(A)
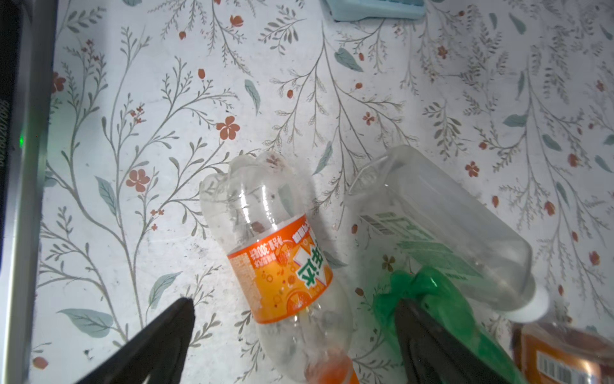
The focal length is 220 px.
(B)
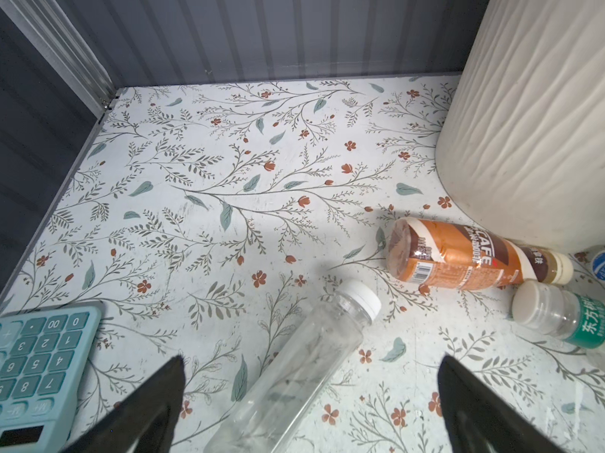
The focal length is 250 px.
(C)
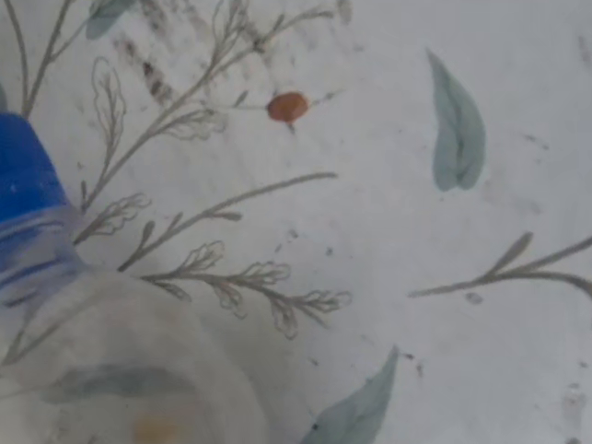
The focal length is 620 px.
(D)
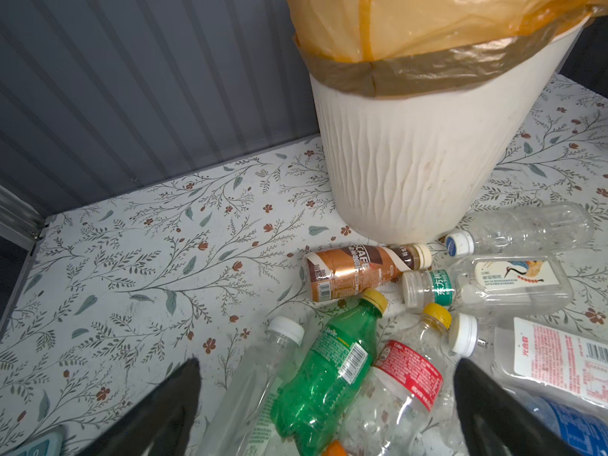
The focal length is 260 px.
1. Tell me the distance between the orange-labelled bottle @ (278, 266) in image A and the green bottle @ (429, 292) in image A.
around 11.0 cm
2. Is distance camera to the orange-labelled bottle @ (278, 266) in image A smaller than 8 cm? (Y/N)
N
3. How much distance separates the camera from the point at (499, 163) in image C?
around 14.1 cm
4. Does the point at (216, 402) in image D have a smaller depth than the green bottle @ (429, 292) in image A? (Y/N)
N
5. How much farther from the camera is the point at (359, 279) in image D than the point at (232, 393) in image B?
6.4 cm
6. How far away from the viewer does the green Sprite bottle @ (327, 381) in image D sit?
around 23.5 cm
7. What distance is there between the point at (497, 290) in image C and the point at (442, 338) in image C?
around 1.4 cm
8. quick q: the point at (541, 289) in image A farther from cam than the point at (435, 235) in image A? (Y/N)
Y
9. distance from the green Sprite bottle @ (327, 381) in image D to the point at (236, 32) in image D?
around 47.5 cm
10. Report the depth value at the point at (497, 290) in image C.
around 13.9 cm
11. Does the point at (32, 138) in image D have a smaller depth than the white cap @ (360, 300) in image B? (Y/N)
N
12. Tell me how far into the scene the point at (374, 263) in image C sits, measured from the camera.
around 13.6 cm
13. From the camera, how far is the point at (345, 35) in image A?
around 22.0 cm
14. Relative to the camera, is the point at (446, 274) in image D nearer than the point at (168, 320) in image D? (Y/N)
Y
